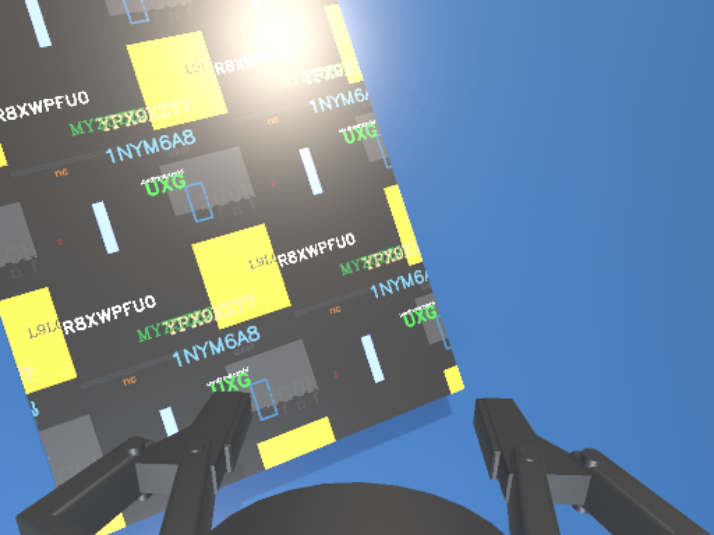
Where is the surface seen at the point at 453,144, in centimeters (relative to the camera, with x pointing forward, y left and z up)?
(21.9, -4.4, 5.6)

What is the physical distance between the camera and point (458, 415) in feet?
0.69

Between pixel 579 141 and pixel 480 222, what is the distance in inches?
2.60

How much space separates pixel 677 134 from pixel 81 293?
27.8cm

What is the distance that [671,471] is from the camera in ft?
0.76

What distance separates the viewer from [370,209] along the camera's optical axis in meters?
0.19

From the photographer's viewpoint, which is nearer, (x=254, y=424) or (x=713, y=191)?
(x=254, y=424)

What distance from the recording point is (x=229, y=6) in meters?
0.18

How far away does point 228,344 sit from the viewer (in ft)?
0.58

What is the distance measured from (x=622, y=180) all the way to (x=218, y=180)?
0.19 meters

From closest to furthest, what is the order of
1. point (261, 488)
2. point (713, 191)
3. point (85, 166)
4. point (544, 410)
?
point (85, 166)
point (261, 488)
point (544, 410)
point (713, 191)

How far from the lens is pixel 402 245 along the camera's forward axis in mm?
193

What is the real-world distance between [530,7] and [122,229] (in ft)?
0.68

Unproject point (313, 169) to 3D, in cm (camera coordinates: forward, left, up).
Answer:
(18.8, 1.7, 3.8)

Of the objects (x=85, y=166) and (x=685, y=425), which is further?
(x=685, y=425)

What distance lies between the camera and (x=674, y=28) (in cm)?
25.0

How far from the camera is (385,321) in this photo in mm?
190
